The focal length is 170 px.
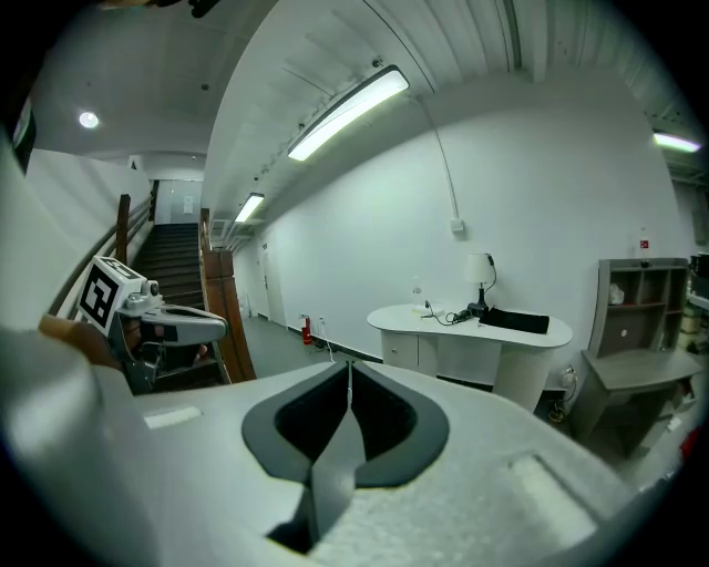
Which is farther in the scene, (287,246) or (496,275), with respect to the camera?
(287,246)

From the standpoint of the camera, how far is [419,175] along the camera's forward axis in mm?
1192

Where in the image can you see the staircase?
[176, 254]

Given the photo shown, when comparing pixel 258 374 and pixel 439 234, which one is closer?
pixel 439 234

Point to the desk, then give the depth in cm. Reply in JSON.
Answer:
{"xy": [425, 354], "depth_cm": 94.7}

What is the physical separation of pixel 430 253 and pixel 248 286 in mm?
5357

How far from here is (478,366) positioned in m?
1.051

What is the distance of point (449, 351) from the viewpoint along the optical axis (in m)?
1.204

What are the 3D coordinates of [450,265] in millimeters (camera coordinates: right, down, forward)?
(728, -121, 1162)

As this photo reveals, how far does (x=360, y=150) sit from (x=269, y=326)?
381.3 cm

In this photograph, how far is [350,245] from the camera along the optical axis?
1.806m

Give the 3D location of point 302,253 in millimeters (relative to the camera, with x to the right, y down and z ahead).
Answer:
(-780, -430, 2469)

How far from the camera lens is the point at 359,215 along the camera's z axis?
1664mm

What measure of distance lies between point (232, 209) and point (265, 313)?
2.686 m

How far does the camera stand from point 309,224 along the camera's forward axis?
7.409 ft

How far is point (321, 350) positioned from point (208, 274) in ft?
6.166

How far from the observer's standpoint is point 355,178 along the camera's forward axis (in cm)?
162.5

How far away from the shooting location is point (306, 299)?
8.481 feet

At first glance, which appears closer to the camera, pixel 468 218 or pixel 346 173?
pixel 468 218
